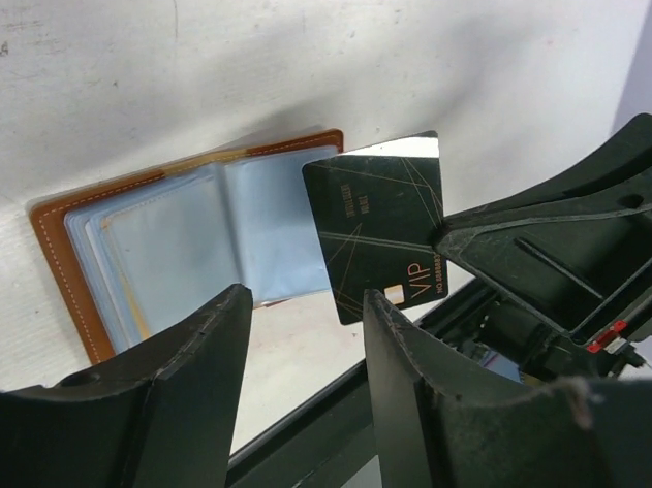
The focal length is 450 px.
the black card @ 375,184 z distance from camera:
183mm
Distance (the card holder @ 53,229, the black card @ 375,184):
135mm
breadth of the black card @ 375,184:
53mm
the card holder @ 53,229 range from camera:
184mm
